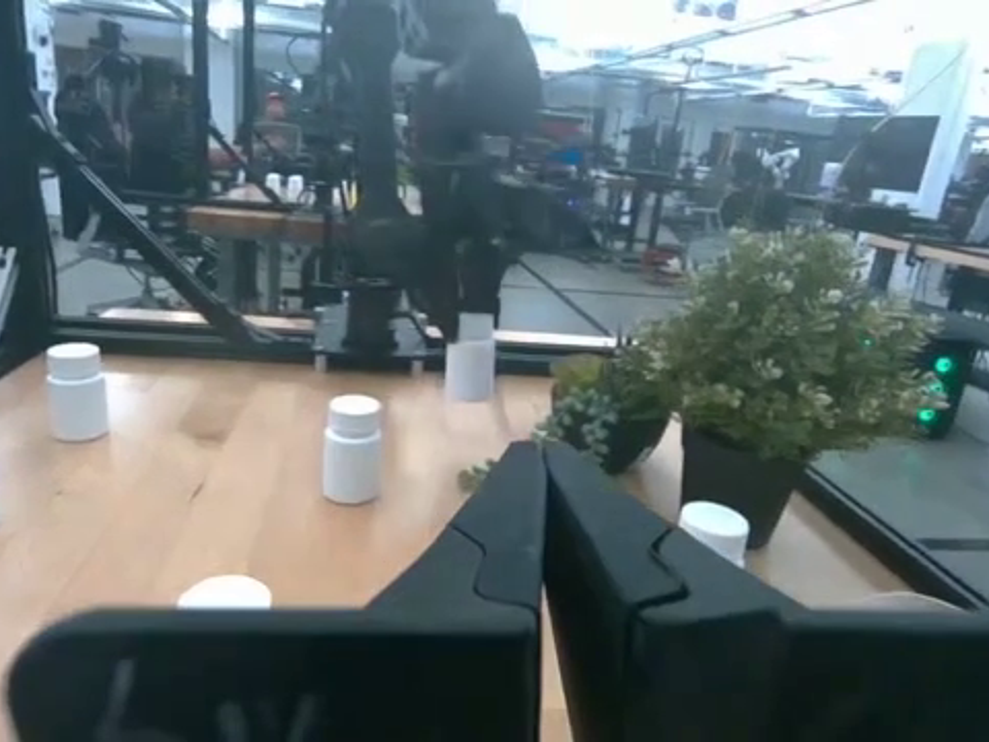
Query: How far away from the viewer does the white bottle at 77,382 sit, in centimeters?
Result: 50.5
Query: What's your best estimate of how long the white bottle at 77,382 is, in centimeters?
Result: 7.3
